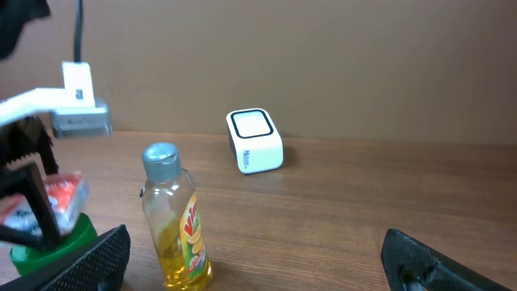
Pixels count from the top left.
(1) How far forward, along the gripper's axis, is the bottle from the tips of the jaws?
Solution: 4.5 inches
(2) How far is the white barcode scanner in front of your fingers, counting only the direction they point?
Solution: 14.6 inches
(3) can u tell if the bottle is left or right of gripper
Solution: left
